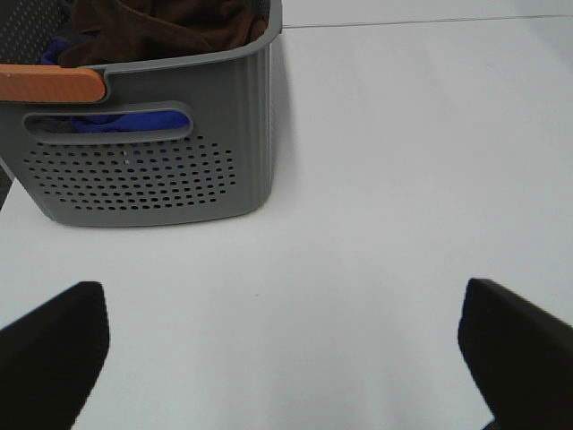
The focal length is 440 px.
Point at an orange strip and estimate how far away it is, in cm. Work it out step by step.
Pixel: (49, 82)
Edge pixels: (52, 102), (53, 65)
Apparent size = √((53 − 52)² + (102 − 65)²) = 37 px
Real size ≈ 2.4 cm
Depth = focal length × real size ÷ apparent size = 440 × 2.4 ÷ 37 = 28.5 cm
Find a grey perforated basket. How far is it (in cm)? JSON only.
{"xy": [151, 175], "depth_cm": 37.3}
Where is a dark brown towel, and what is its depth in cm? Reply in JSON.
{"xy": [165, 27], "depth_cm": 42.9}
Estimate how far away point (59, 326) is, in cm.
9.6
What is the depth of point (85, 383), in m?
0.11
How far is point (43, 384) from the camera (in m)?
0.09
